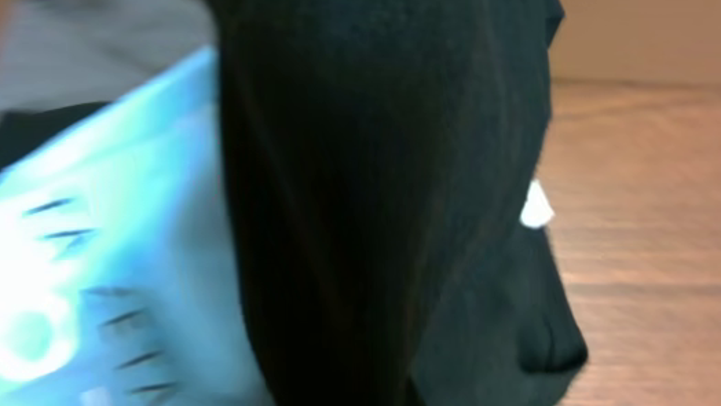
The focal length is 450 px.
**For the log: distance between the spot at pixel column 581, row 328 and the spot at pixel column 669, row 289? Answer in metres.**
0.077

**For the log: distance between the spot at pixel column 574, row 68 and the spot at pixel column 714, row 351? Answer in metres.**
0.232

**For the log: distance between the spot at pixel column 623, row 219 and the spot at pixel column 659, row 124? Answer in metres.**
0.091

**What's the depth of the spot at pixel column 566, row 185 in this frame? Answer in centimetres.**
34.9

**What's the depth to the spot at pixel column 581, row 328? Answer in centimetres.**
32.2

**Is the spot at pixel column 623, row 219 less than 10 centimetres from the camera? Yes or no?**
No

